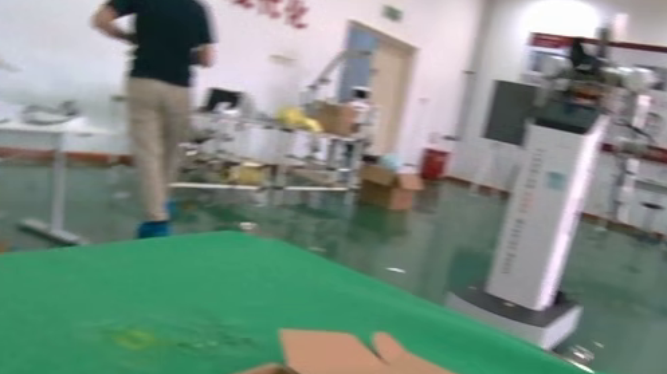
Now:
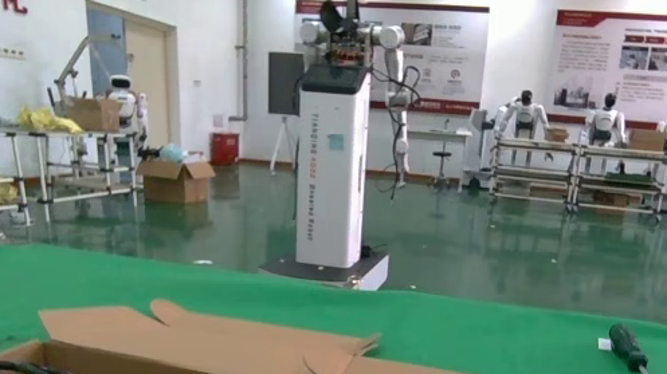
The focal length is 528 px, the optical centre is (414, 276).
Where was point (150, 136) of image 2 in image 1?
[375, 143]
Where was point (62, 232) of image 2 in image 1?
[284, 216]
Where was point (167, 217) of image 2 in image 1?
[370, 219]
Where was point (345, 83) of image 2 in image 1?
[577, 122]
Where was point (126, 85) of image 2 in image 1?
[365, 96]
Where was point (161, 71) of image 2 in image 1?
[395, 87]
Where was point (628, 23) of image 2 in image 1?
out of view
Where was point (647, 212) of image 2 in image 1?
out of view
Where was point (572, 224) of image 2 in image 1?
out of view
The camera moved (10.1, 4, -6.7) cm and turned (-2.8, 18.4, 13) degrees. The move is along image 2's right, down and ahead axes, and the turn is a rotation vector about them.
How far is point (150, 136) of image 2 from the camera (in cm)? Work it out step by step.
Same point in image 1: (375, 143)
Lens distortion: small
Corrected for the turn = (375, 143) rotated by (2.8, -18.4, -13) degrees = (157, 136)
Parallax in x = 157 - 150 = 7 px, too small to triangulate
Depth by eye ~ 598.5 cm
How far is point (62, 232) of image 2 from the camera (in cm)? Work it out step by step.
Same point in image 1: (284, 216)
Lens distortion: small
Corrected for the turn = (284, 216) rotated by (2.8, -18.4, -13) degrees = (65, 236)
Parallax in y = 236 - 232 = 4 px, too small to triangulate
Depth by eye ~ 385.6 cm
